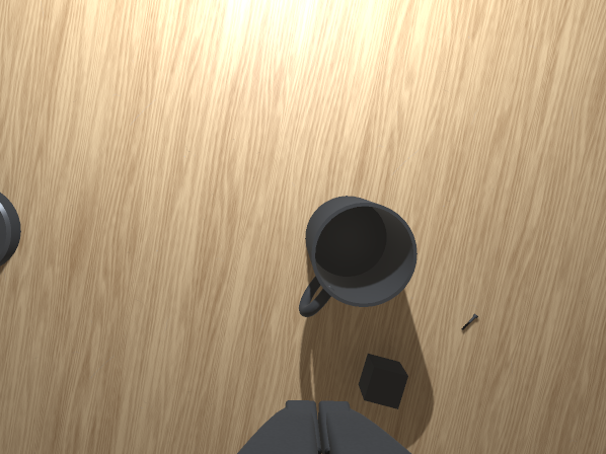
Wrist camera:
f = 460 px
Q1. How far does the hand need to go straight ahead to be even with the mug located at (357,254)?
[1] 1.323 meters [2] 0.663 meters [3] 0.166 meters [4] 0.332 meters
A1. [4]

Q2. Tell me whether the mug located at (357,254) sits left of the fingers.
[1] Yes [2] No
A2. [2]

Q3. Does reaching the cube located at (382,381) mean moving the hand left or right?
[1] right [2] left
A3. [1]

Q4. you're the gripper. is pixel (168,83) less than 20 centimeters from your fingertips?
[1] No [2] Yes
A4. [1]

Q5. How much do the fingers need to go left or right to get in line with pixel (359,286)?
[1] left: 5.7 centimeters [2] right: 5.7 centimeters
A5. [2]

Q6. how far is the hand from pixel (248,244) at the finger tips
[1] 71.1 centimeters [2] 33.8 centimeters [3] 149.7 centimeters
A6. [2]

